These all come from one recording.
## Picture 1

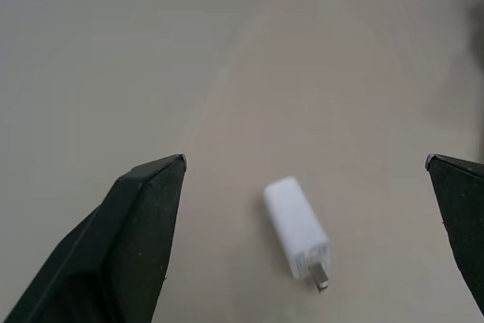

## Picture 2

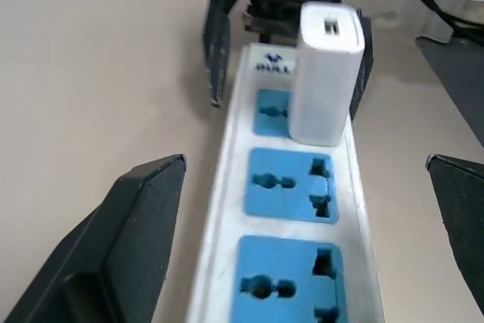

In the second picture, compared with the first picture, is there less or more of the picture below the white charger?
more
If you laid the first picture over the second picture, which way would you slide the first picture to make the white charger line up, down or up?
up
